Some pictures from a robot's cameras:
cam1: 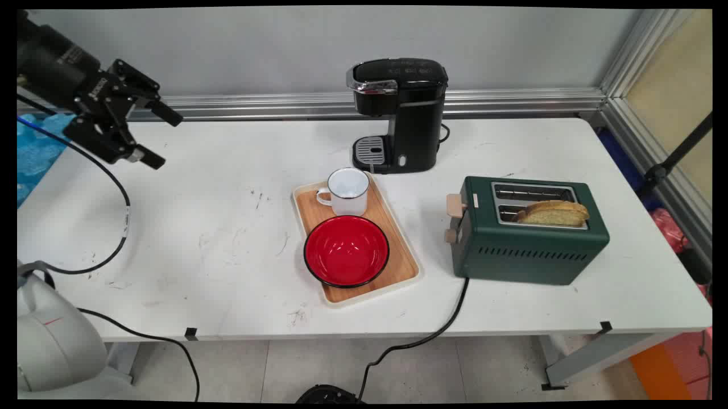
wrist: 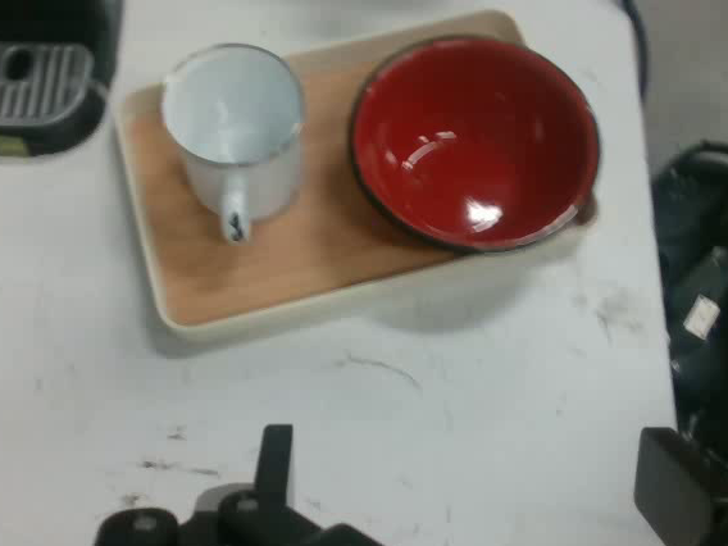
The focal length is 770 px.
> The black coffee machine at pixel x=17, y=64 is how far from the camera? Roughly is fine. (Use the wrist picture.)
54 cm.
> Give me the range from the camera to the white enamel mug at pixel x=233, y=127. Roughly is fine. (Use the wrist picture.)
48 cm.
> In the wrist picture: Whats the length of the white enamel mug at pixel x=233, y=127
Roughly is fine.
11 cm.
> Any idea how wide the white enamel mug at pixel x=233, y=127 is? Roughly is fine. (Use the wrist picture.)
8 cm.
